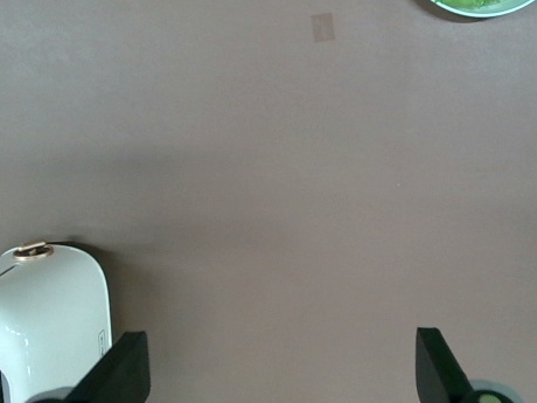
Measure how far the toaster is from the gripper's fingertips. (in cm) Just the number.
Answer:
36.7
